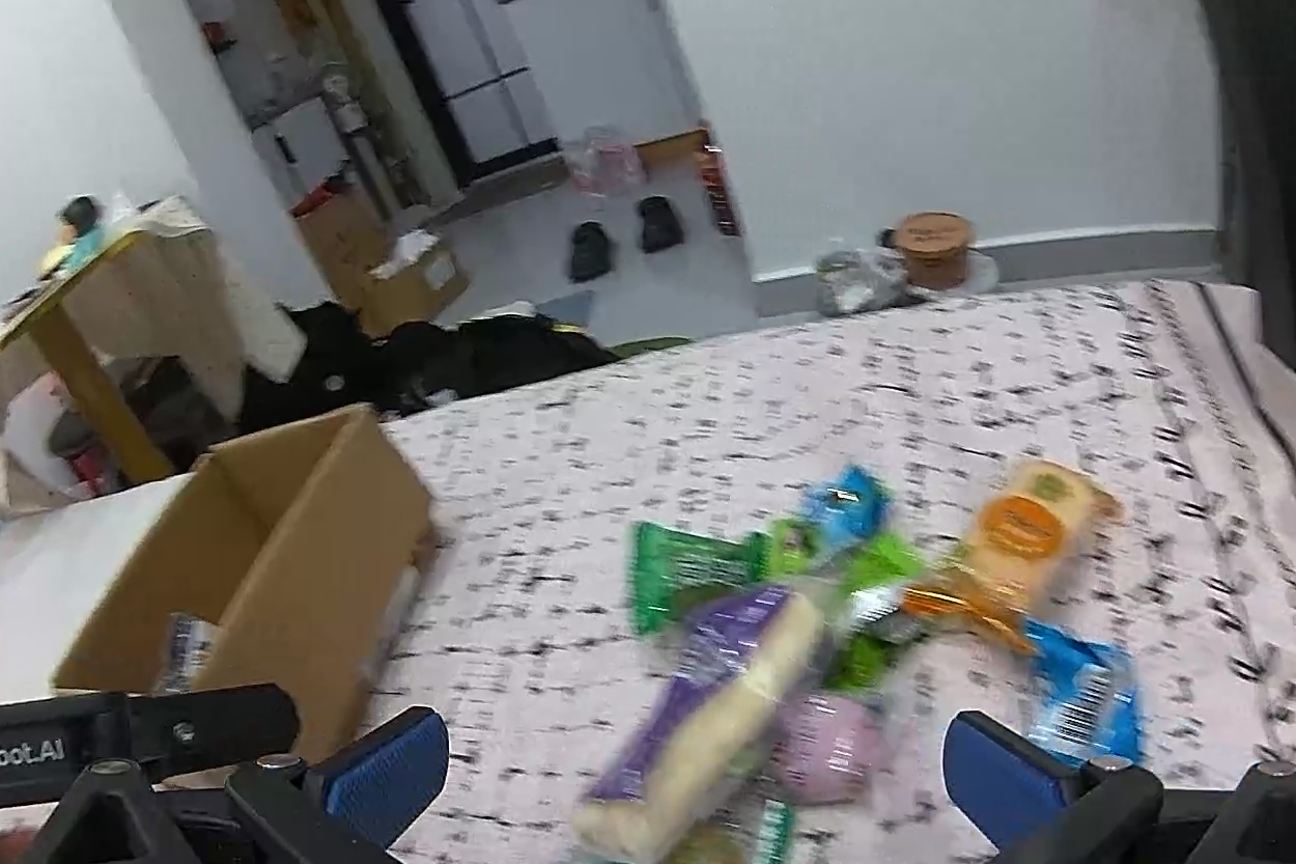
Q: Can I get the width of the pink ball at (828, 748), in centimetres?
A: 3.9
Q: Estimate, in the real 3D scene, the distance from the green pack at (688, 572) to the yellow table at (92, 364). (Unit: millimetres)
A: 1159
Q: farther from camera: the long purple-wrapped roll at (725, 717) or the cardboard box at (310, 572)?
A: cardboard box
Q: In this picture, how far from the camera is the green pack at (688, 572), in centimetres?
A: 31.5
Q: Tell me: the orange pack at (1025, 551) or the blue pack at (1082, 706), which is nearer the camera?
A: blue pack
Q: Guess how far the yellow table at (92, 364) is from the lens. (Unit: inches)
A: 36.5
